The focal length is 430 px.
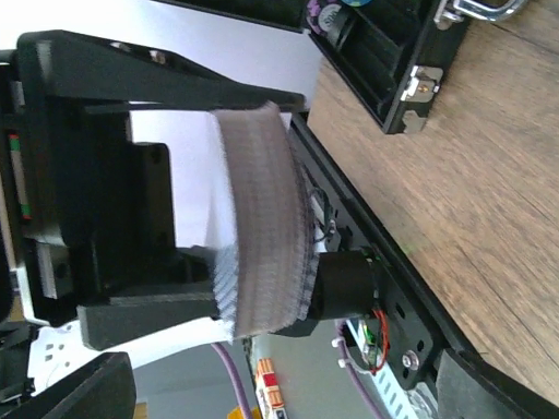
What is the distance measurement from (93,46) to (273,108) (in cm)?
6.0

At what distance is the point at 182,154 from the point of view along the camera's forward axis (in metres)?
0.61

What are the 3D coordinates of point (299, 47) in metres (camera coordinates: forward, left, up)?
(0.563, -0.027, 0.212)

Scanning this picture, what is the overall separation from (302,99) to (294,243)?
2.12 inches

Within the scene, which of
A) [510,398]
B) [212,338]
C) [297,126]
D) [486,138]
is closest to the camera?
[510,398]

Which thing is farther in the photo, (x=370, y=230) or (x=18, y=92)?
(x=370, y=230)

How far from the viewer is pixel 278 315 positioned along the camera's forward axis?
0.12 m

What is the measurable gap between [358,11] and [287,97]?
0.30 metres

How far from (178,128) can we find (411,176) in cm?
35.0

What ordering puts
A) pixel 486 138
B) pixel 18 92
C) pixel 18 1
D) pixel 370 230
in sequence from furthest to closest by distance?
pixel 18 1 → pixel 370 230 → pixel 486 138 → pixel 18 92

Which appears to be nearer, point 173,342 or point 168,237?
point 168,237

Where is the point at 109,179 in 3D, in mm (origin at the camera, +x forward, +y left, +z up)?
(164, 66, 12)

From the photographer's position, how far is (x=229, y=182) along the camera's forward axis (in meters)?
0.10

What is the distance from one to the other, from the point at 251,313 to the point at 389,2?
0.34 m

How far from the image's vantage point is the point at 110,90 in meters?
0.13

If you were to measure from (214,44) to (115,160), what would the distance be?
41.5cm

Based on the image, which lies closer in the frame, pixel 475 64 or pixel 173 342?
pixel 475 64

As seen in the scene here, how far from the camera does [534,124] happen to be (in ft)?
0.80

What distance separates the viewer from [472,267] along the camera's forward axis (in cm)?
29.2

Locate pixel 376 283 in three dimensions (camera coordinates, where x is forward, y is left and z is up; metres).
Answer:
(0.383, -0.087, -0.067)

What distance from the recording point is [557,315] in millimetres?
231

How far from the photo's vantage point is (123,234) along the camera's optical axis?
0.18 m

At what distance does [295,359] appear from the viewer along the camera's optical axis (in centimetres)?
63.7
